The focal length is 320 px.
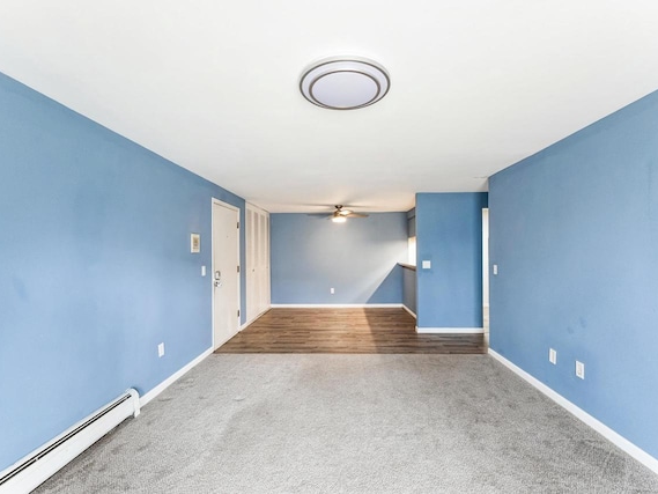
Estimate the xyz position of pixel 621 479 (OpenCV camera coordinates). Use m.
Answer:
(1.66, 1.32, 1.80)

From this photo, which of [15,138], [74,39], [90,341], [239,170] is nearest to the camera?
[74,39]

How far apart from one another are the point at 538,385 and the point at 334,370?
1.95 m

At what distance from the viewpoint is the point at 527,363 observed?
10.2 feet

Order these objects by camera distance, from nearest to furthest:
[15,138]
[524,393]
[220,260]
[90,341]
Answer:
[15,138], [90,341], [524,393], [220,260]

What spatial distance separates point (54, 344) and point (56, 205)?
0.84 metres

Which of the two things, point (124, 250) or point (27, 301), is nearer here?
point (27, 301)

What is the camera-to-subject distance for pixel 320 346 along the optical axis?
4.37 meters

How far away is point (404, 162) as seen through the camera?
324cm

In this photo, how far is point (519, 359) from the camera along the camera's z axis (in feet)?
10.7

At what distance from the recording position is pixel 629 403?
2031 millimetres

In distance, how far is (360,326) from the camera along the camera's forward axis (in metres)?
5.45

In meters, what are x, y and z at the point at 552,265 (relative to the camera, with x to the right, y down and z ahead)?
(1.97, 0.16, 2.78)

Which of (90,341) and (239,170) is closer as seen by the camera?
(90,341)

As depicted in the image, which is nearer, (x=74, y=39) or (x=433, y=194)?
(x=74, y=39)

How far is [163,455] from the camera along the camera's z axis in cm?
205

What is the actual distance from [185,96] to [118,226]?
121 cm

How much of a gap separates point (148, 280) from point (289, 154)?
1700mm

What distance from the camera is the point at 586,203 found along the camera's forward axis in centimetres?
238

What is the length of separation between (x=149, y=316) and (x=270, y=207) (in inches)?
154

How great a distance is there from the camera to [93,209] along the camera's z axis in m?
2.18

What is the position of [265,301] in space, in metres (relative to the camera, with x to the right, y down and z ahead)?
(-1.39, 1.19, 6.89)

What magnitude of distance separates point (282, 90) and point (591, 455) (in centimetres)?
294
